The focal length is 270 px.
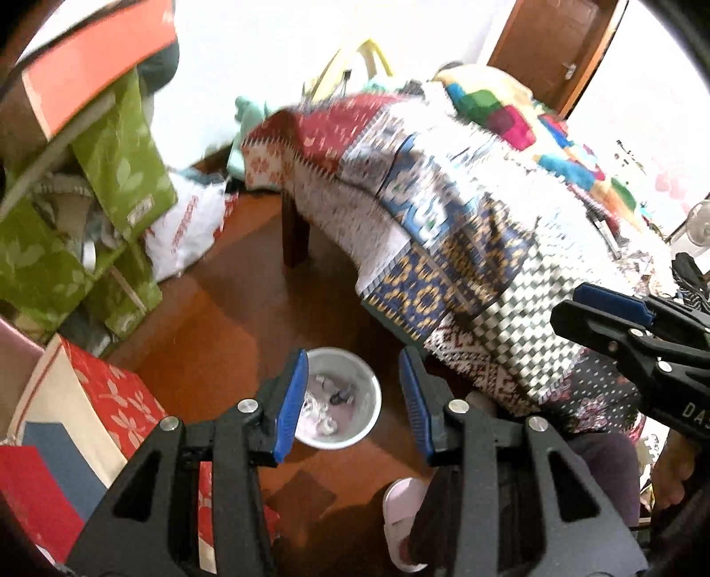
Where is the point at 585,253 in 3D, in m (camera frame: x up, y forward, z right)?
(0.062, 0.376, 0.438)

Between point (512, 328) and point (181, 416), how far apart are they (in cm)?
73.6

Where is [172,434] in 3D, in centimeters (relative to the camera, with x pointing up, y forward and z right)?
(-4.4, 5.8, -5.4)

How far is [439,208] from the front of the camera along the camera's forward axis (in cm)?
34.1

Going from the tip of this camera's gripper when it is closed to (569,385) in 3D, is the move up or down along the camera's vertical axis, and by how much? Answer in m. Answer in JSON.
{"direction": "down", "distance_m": 0.131}

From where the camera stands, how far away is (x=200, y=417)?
536mm

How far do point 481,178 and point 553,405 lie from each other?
407 millimetres

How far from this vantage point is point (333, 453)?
56.6 cm

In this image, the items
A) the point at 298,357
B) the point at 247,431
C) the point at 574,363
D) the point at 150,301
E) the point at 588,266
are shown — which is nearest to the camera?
the point at 247,431

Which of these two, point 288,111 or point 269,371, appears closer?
point 288,111

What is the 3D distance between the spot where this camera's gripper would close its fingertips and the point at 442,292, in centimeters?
29.3

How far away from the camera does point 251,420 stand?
71mm

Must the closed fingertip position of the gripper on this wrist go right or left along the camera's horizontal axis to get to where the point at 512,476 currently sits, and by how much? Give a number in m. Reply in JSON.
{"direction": "right", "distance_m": 0.046}

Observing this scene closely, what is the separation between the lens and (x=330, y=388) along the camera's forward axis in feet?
2.01

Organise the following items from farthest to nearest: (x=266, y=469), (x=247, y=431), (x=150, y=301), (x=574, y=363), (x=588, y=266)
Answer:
(x=150, y=301)
(x=266, y=469)
(x=588, y=266)
(x=574, y=363)
(x=247, y=431)

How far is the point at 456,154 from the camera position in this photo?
0.35 m

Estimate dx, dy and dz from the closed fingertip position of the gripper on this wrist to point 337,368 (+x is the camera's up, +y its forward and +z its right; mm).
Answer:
(-139, 423, -36)

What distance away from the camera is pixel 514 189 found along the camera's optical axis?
41.2 centimetres

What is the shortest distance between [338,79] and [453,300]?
113.8 cm

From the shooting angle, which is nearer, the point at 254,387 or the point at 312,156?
the point at 312,156

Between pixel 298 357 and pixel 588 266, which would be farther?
pixel 588 266

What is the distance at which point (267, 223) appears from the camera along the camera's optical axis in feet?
2.78

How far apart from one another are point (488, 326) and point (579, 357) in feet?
0.63

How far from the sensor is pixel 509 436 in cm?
6.3

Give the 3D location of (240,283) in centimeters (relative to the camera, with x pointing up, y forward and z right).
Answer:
(0.5, 72.9, -32.6)

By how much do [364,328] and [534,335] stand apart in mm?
471

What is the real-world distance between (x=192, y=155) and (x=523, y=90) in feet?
4.12
